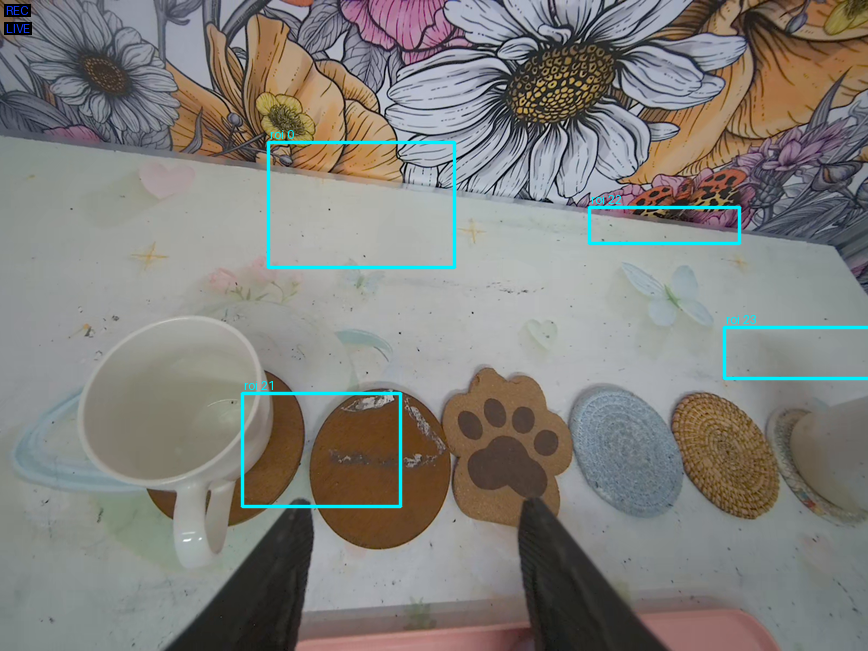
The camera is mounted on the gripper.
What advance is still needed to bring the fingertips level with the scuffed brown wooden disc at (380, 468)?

Roughly 13.7 centimetres

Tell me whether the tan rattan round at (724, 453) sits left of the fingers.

No

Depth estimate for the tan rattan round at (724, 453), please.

Roughly 35.0 centimetres

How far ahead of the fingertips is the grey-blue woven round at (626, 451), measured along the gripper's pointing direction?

Roughly 17.9 centimetres

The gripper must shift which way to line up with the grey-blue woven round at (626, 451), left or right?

Right

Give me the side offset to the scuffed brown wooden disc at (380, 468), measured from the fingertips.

Left 3.0 centimetres

